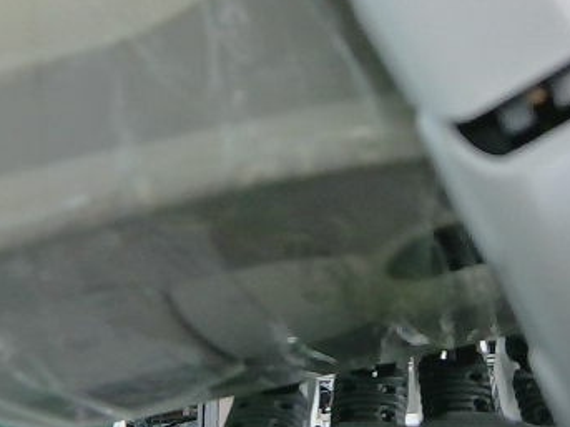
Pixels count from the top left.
The distance between the camera and the spot at x=414, y=341 comes out to 12.8 cm.
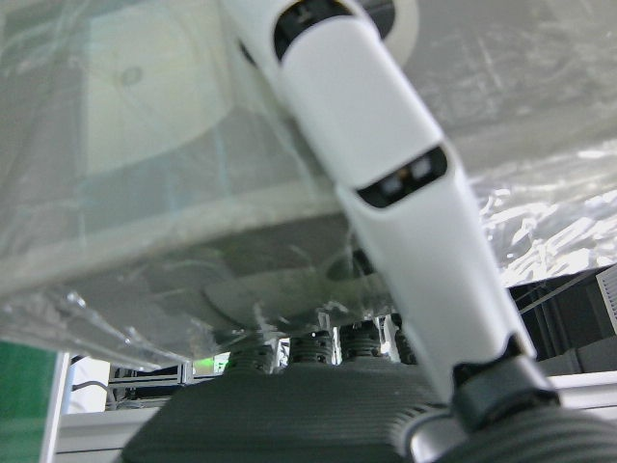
The distance between the camera and the spot at x=71, y=344 comes out to 12.6 cm.
